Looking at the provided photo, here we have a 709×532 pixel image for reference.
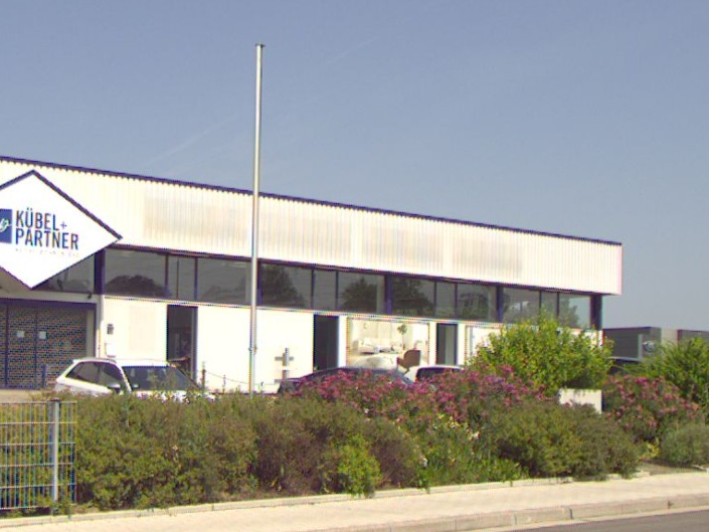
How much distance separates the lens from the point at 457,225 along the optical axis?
131 ft

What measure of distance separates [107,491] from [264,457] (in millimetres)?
2407

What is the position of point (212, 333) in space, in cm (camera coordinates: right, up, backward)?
(-466, -210, -3248)

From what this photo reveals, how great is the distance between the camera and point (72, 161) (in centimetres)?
2885

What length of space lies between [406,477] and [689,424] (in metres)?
6.74

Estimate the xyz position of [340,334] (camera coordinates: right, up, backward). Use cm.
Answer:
(-57, -237, -3617)

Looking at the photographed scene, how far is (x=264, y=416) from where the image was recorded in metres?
11.7

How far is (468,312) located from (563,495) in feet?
91.6

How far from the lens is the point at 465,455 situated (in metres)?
14.2

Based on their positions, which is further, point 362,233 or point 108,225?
point 362,233

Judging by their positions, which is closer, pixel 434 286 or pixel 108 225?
pixel 108 225

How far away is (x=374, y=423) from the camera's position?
42.5ft

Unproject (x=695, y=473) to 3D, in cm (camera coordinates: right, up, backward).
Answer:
(497, -301, -1602)

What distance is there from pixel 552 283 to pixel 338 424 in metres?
32.8

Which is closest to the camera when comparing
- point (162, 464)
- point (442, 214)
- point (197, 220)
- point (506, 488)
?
point (162, 464)

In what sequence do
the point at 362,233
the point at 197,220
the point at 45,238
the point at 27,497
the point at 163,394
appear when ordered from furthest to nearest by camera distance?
1. the point at 362,233
2. the point at 197,220
3. the point at 45,238
4. the point at 163,394
5. the point at 27,497

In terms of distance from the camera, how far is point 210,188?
32.1 meters

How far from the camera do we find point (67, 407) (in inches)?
411

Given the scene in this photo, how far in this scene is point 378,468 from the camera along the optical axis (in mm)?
12850

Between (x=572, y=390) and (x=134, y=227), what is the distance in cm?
1612

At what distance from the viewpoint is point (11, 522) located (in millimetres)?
8880

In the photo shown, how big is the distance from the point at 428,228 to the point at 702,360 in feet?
63.6

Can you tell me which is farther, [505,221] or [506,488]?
[505,221]
